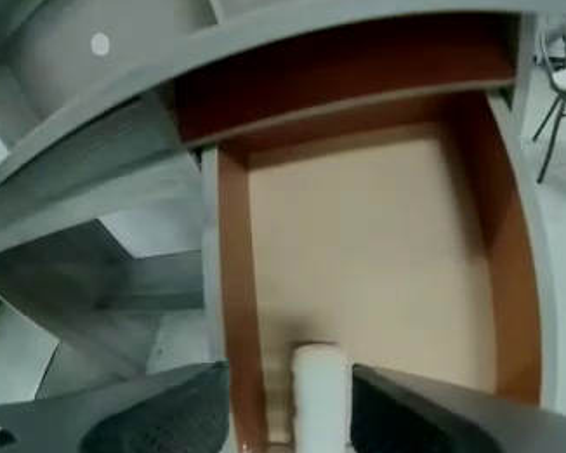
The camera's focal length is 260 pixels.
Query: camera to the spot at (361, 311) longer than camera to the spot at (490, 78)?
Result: Yes
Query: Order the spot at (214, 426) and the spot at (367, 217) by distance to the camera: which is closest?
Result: The spot at (214, 426)
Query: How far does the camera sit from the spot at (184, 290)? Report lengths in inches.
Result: 23.5 inches
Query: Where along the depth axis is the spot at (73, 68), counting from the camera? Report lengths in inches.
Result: 17.5 inches
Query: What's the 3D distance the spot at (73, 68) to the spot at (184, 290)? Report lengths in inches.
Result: 22.8 inches
